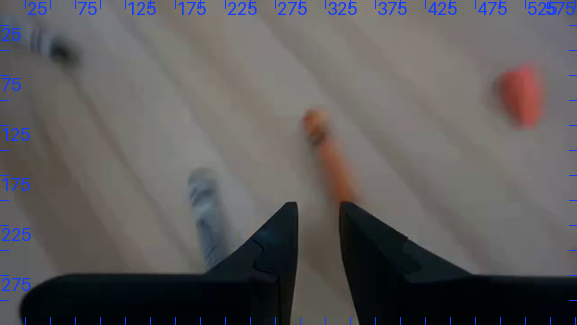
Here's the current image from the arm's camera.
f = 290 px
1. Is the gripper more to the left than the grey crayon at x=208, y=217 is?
no
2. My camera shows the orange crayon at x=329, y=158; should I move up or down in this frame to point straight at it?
up
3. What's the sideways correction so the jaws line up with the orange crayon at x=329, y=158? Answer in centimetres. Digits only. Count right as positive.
0.6
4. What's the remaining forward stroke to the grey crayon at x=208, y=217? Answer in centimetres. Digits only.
1.6
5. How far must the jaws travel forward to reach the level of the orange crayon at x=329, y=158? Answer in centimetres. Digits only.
2.6
